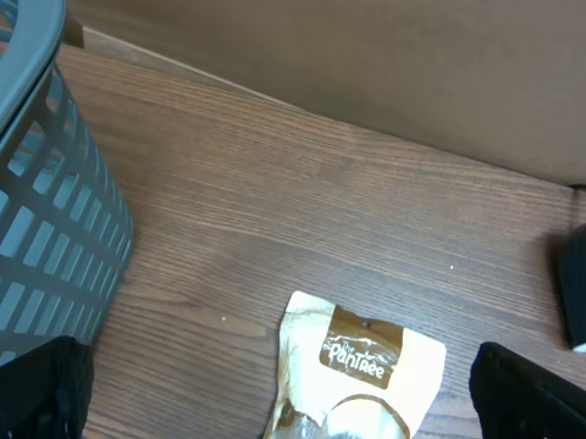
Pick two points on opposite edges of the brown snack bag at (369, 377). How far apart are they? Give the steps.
Physical span ≈ 14.9 cm
Opposite edges: (278, 364), (439, 388)
Apparent span = √((439 − 278)² + (388 − 364)²) = 163 px
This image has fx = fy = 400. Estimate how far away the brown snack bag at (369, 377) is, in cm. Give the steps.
Depth = focal length × physical span / apparent span = 400 × 14.9 / 163 = 36.6 cm
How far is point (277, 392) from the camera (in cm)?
36.5
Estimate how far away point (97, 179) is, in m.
0.269
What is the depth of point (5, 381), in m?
0.070
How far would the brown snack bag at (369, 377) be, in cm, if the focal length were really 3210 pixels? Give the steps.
Depth = focal length × physical span / apparent span = 3210 × 14.9 / 163 = 293.4 cm
